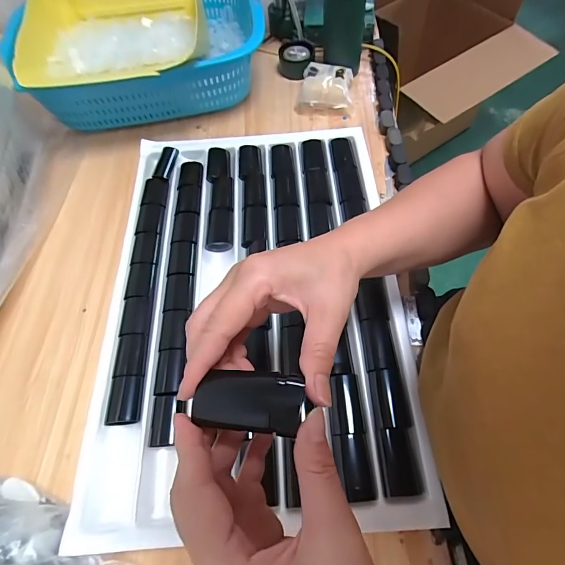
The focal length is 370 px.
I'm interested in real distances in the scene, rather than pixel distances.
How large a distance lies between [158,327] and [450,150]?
1.459 m

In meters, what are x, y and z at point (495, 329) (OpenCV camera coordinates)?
(0.117, 0.026, 0.196)

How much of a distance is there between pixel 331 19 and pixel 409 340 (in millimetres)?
521

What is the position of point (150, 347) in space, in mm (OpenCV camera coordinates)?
(-145, 71, 419)

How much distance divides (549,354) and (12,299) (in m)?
0.545

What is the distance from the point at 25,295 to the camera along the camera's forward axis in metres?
0.472

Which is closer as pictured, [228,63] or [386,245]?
[386,245]

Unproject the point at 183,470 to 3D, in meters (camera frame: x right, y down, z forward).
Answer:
(-0.051, 0.098, 0.199)

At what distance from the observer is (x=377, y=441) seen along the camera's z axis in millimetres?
359

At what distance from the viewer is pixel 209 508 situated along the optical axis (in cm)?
18.2

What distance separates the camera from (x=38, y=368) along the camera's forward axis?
0.442 meters

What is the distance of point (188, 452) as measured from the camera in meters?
0.202

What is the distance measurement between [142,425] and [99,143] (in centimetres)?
45.9

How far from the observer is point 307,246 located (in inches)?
9.93

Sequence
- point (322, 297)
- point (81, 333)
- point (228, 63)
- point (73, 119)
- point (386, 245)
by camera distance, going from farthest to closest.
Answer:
point (73, 119) → point (228, 63) → point (81, 333) → point (386, 245) → point (322, 297)

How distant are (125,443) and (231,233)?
0.867ft

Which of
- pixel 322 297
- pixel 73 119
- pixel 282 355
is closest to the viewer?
pixel 322 297

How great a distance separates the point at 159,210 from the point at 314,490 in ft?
1.390

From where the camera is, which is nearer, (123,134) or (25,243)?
(25,243)

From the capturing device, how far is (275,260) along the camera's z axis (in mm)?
231

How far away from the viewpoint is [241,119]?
621 millimetres

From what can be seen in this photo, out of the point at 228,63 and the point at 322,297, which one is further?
the point at 228,63

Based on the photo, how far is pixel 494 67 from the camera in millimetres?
1084
